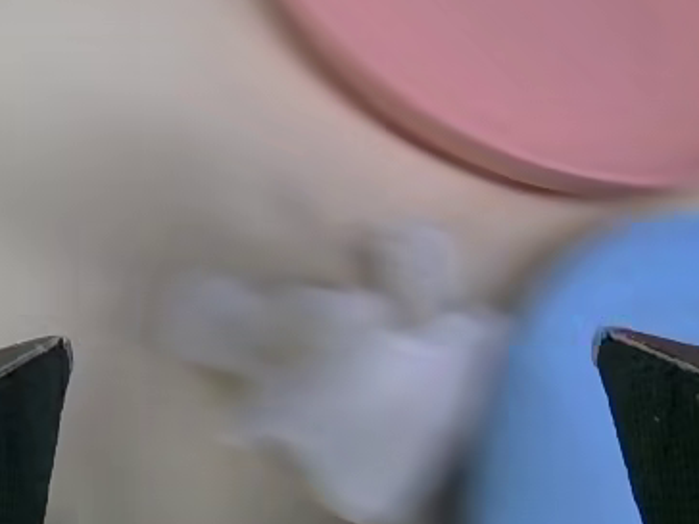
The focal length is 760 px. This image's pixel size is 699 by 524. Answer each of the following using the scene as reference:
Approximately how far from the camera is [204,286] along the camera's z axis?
174 mm

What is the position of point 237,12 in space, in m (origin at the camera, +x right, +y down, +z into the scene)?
(-0.033, -0.073, 0.227)

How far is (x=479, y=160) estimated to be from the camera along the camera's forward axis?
22.1 centimetres

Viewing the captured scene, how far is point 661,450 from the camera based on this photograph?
90mm

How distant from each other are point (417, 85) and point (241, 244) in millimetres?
80

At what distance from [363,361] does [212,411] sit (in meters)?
0.034

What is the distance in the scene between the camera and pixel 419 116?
0.720ft

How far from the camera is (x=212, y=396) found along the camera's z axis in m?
0.160

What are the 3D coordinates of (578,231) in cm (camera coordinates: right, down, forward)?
(6.5, -0.8, 22.9)

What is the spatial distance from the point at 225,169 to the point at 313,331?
55 millimetres

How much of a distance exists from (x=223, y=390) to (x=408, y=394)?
0.128 ft

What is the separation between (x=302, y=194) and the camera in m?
0.200

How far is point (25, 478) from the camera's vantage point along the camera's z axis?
2.99 inches

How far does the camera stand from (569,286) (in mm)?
185

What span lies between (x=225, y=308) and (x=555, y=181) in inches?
4.09

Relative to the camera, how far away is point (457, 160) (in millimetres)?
226

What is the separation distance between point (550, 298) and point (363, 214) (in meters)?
0.051

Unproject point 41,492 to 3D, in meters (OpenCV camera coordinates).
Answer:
(-0.035, 0.026, 0.081)
